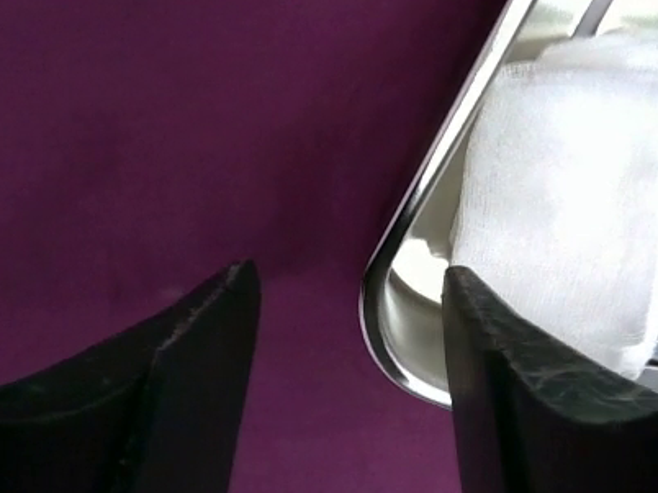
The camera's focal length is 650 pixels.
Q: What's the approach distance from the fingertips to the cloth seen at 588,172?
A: Approximately 0.8 in
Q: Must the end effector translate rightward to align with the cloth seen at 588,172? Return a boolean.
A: True
